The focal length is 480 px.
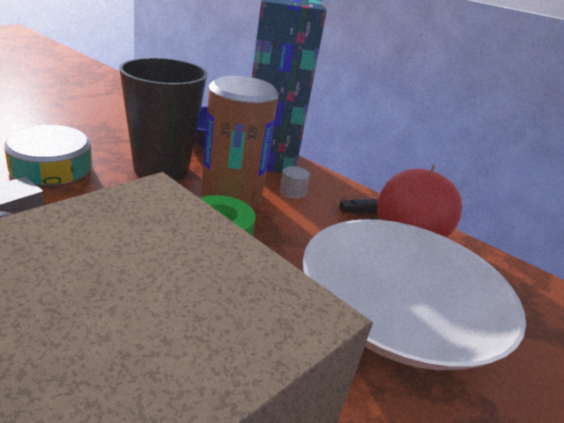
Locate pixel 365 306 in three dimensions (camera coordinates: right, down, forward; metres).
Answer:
(0.067, 0.076, 0.391)

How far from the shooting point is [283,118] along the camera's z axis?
54.0 centimetres

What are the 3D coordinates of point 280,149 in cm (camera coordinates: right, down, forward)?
(-0.2, -7.3, 55.9)

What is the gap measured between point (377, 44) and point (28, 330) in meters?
0.77

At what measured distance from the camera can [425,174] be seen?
1.513ft

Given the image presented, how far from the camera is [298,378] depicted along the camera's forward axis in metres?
0.21

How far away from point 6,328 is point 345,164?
806 millimetres

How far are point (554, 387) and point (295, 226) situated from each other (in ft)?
0.81

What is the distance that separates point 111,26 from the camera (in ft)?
8.47

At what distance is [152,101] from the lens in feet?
1.49

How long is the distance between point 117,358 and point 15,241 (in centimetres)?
10.6

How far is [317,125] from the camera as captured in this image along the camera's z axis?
971 millimetres

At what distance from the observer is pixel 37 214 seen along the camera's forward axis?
0.28 m

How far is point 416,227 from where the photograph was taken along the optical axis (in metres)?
0.44

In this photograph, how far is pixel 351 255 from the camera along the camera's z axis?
428mm

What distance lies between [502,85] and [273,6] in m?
0.43

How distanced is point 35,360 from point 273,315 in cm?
11.2

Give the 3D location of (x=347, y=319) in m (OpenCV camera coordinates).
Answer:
(0.034, 0.056, 0.250)
